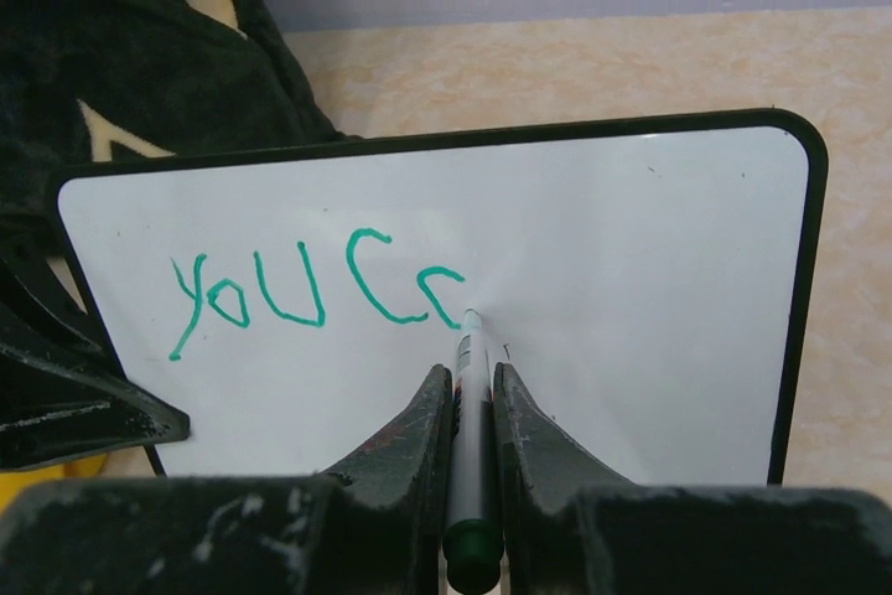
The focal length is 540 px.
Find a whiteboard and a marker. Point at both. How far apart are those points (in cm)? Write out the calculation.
Whiteboard: pixel (617, 234), depth ≈ 18.9 cm
Marker: pixel (471, 542), depth ≈ 8.3 cm
Offset in the image plane ≈ 7.7 cm
Depth offset = 18.9 - 8.3 = 10.6 cm
Distance = √(offset in the image plane² + depth offset²) = √(7.7² + 10.6²) = 13.1 cm
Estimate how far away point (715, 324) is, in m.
0.195
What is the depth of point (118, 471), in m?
0.350
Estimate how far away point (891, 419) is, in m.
0.298
